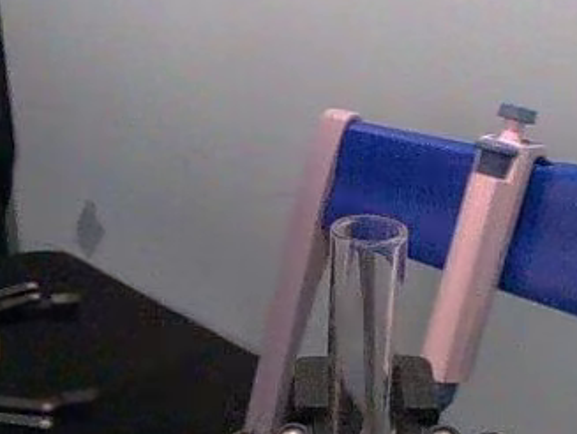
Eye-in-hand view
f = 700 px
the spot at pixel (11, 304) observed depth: 45cm.
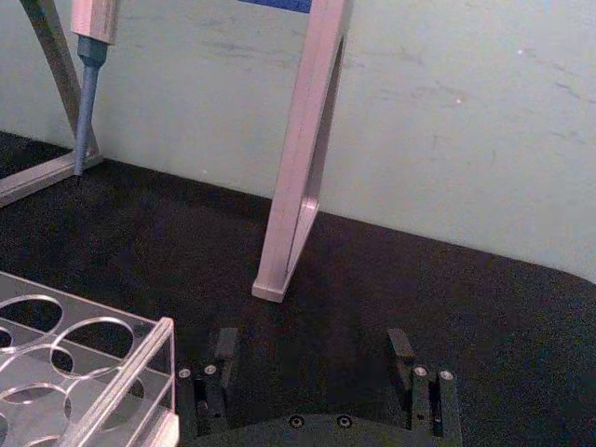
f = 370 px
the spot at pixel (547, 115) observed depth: 35cm.
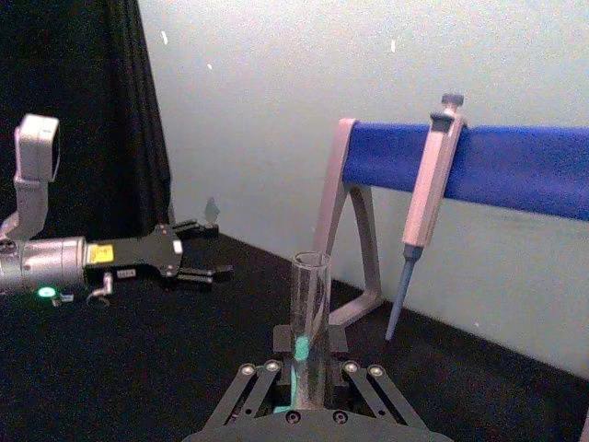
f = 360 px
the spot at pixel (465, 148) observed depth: 32cm.
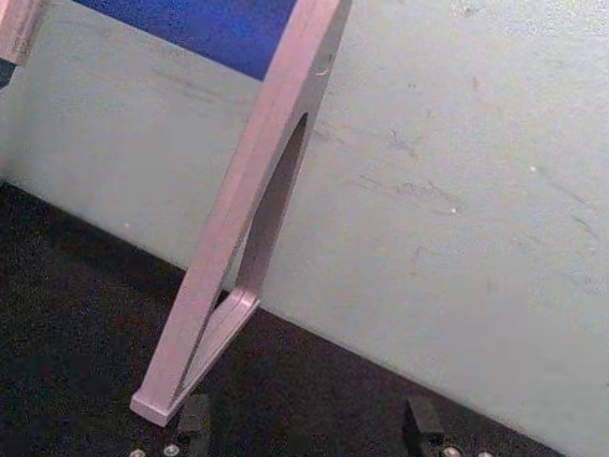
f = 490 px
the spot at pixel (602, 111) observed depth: 35cm.
